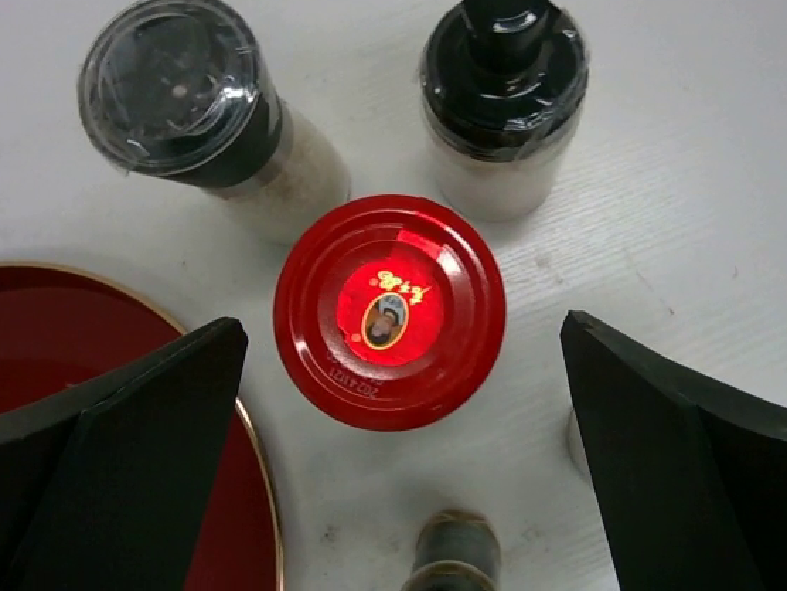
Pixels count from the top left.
The estimated depth of the grey-lidded jar at column 180, row 105 from the camera is 7in.
The estimated distance from the grey-lidded jar at column 180, row 105 to the red-capped jar at column 391, row 304 is 4in.
